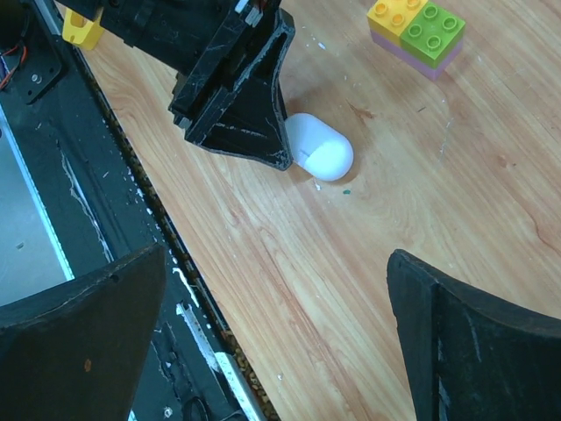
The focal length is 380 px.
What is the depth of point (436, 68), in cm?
27.7
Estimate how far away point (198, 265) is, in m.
0.352
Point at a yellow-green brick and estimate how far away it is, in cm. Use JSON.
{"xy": [432, 34], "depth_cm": 26.2}
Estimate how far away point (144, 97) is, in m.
0.392
